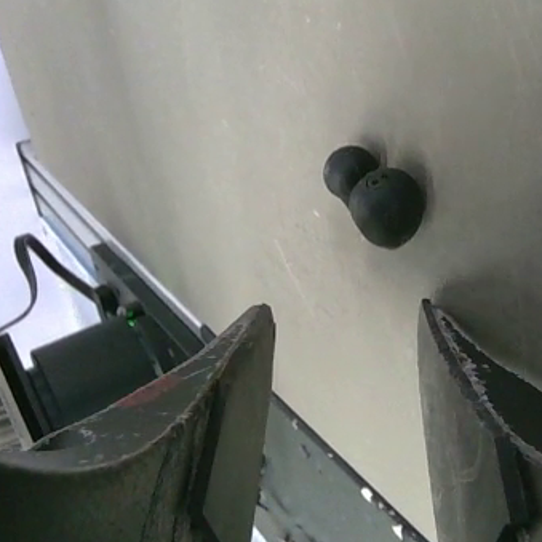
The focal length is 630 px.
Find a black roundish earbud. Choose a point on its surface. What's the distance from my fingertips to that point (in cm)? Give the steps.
Where the fingertips would meet: pixel (346, 317), depth ≈ 14.9 cm
Black roundish earbud: pixel (386, 202), depth ≈ 13.2 cm
Ahead = object depth − fingertip depth = 13.2 − 14.9 = -1.7 cm
Right of the fingertips ≈ 0.9 cm
Down from the fingertips ≈ -2.6 cm
Straight-line distance = √(ahead² + right² + down²) = √((-1.7)² + 0.9² + (-2.6)²) = 3.2 cm
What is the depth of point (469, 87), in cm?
11.6
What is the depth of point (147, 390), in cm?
9.3
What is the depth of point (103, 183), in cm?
36.0
